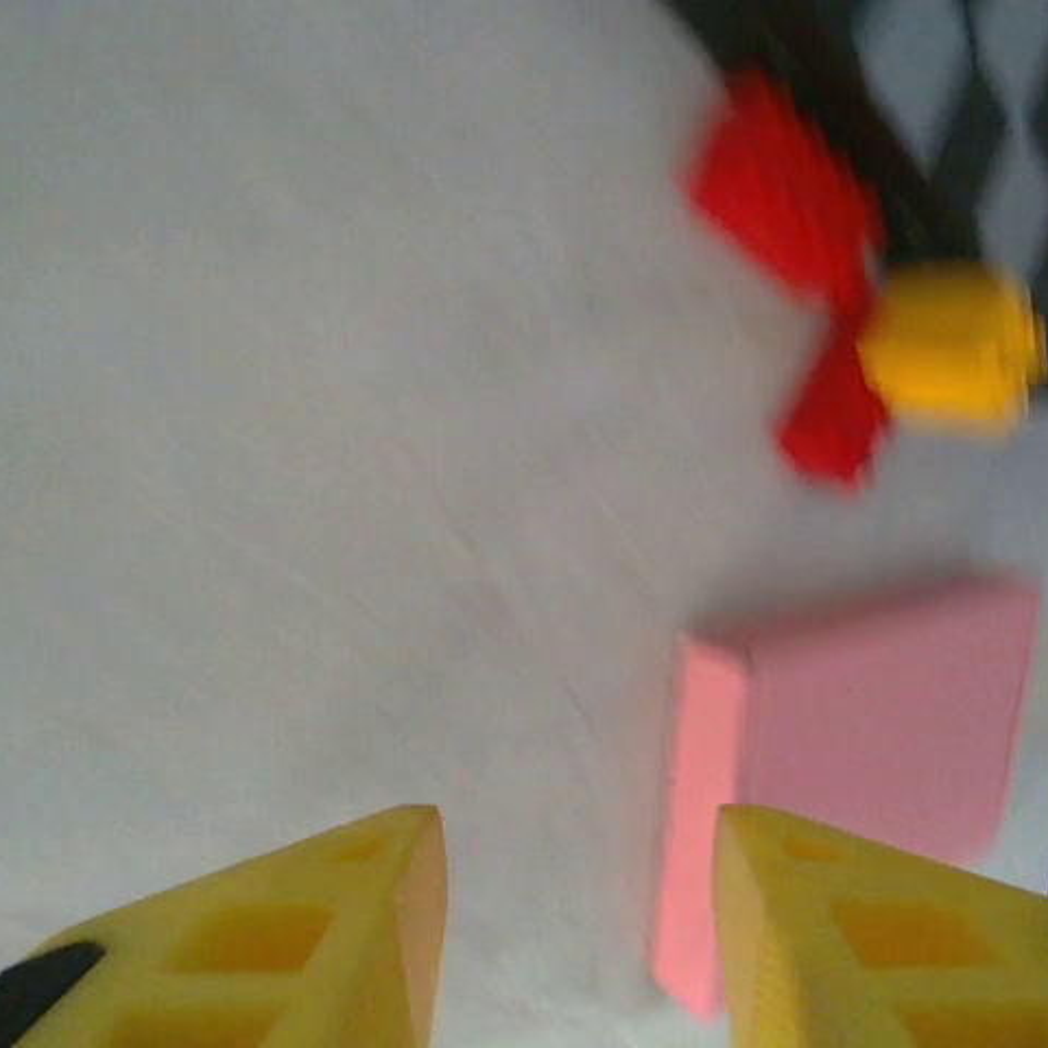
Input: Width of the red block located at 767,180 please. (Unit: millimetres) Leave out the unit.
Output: 35
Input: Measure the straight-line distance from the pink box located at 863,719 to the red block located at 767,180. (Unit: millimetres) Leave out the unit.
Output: 191
